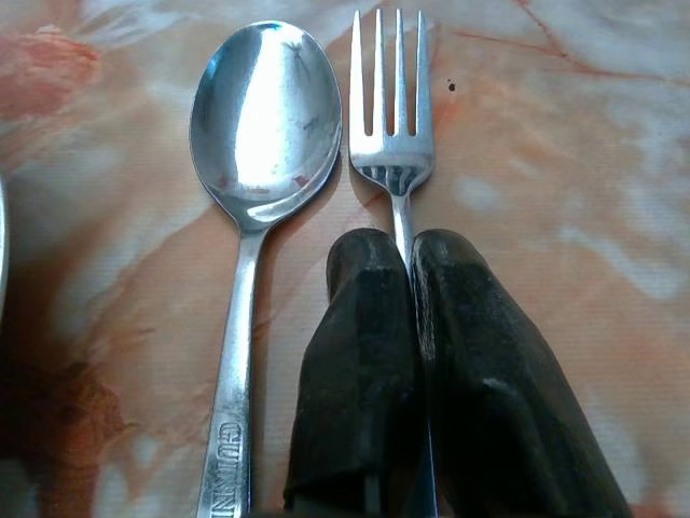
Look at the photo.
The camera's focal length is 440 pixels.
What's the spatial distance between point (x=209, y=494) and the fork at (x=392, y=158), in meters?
0.095m.

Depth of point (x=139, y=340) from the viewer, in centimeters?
10.0cm.

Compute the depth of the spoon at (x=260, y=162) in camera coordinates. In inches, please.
4.4in.

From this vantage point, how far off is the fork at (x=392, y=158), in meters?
0.126m.

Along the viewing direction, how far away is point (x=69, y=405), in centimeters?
9.5cm.

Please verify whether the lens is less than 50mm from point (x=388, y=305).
No.

